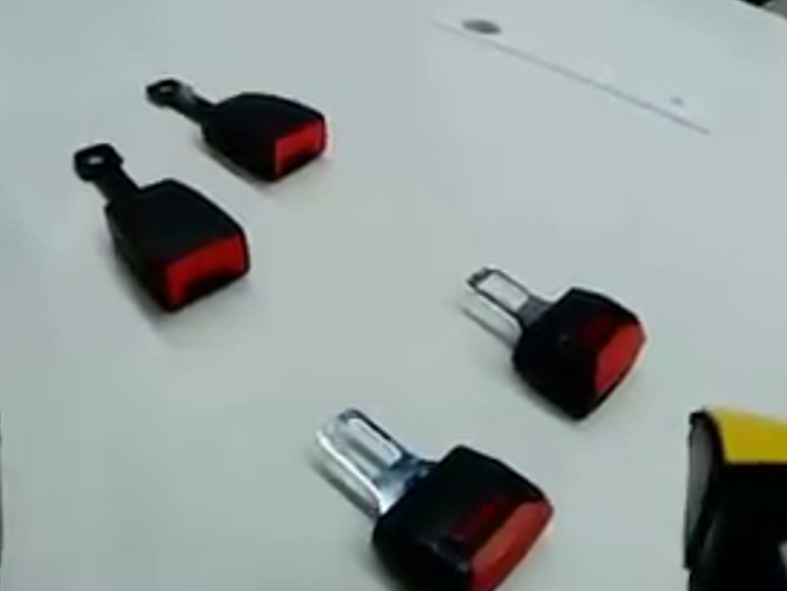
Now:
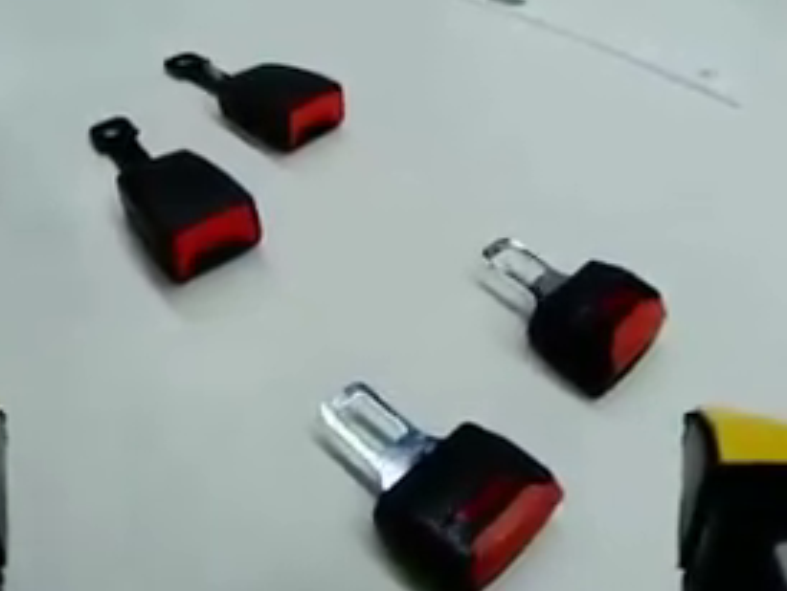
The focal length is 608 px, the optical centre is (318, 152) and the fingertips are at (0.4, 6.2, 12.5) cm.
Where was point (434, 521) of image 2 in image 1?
[432, 541]
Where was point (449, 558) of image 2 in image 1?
[448, 574]
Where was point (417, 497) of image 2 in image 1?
[414, 518]
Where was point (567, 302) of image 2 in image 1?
[550, 329]
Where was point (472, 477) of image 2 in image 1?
[467, 498]
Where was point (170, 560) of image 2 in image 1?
[170, 581]
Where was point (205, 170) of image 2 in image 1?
[192, 200]
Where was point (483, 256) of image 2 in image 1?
[468, 284]
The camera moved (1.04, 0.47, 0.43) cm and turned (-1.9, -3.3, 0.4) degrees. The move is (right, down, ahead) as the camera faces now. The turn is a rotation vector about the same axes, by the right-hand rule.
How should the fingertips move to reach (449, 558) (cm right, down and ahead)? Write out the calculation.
Match in image 1: (448, 574)
Lens distortion: too large to triangulate
Depth by eye ≈ 14.3 cm
Right of the camera ≈ 3.7 cm
Down from the camera ≈ 11.6 cm
From the fingertips = (right, down, depth) − fingertips = (3.7, 11.6, 14.3) − (0.4, 6.2, 12.5) = (3.3, 5.4, 1.8) cm
If I closed now, would that point be between the fingertips? no
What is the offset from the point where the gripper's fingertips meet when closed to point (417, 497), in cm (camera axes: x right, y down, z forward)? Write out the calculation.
Match in image 1: (414, 518)
Lens distortion: significant, but it mostly cancels in the depth
Corrected for the turn = (414, 518) rotated by (1.9, 3.3, -0.4) degrees = (451, 494)
Parallax in x = 451 − 417 = 34 px
Pixels from centre = 451 − 318 = 133 px
Depth = (focal length × move right − pixels from centre × move ahead) ÷ parallax = (608 × 1.04 − 133 × 0.43) ÷ 34 = (632.32 − 57.19) ÷ 34 = 575.13 ÷ 34 = 16.9 cm
Right of the camera ≈ 3.1 cm
Down from the camera ≈ 11.0 cm
From the fingertips = (right, down, depth) − fingertips = (3.1, 11.0, 16.9) − (0.4, 6.2, 12.5) = (2.7, 4.8, 4.4) cm
If I closed now, would that point be between the fingertips? no
